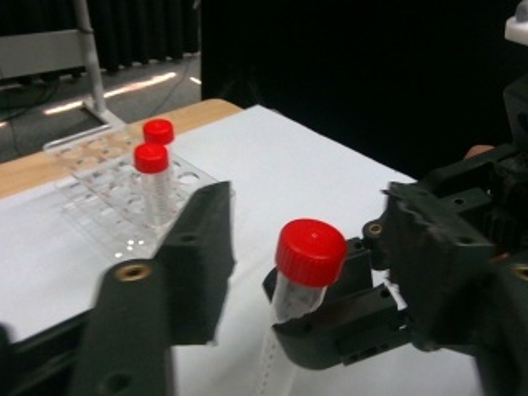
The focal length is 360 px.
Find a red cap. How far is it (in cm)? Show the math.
Pixel: (311, 251)
Edge pixels: (279, 245), (342, 260)
Size in the image = sqrt((342 - 279)**2 + (260 - 245)**2) = 65 px
True size ~ 1.9 cm
Distance = focal length * true size / size in the image = 360 * 1.9 / 65 = 10.5 cm
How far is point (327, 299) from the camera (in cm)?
13.8
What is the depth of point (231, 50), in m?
1.411
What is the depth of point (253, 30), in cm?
136.6
